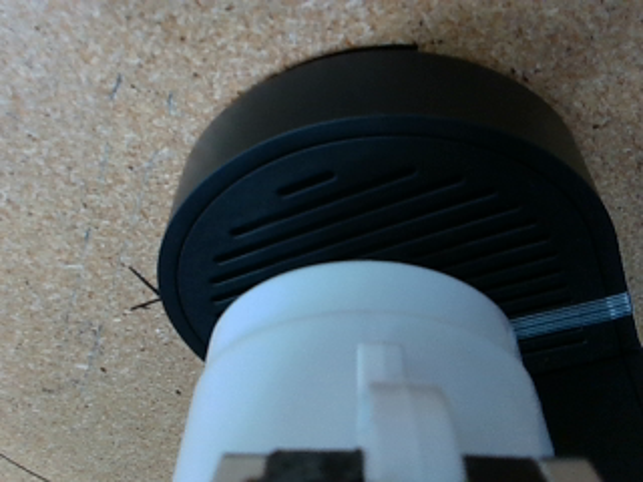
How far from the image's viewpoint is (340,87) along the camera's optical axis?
134 millimetres

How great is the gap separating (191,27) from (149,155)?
4.1cm

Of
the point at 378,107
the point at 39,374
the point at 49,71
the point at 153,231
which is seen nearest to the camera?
the point at 378,107

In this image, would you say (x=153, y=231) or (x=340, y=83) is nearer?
(x=340, y=83)

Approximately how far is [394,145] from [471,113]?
0.017 meters

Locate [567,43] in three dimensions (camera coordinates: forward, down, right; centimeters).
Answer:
(14.4, -4.6, 5.5)

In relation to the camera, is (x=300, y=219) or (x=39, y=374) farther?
(x=39, y=374)

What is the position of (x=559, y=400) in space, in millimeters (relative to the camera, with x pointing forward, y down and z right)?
(179, 46, 66)

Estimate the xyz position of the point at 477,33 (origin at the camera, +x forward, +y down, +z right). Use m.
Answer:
(0.143, -0.048, 0.034)

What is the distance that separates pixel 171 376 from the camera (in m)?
0.247

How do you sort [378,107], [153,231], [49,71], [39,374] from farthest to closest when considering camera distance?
[39,374], [153,231], [49,71], [378,107]

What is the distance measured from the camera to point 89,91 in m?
0.156

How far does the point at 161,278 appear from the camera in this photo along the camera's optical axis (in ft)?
0.521

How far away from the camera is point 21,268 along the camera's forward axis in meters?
0.203

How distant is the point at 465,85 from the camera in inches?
5.34

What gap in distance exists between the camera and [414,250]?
0.151 metres

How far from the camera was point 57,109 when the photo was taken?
0.160 m

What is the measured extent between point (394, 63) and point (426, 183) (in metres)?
0.028

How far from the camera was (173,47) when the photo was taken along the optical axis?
0.481 feet

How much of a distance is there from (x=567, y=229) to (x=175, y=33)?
0.102 meters

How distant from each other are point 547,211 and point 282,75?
7.0cm

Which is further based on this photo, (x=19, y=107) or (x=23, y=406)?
(x=23, y=406)
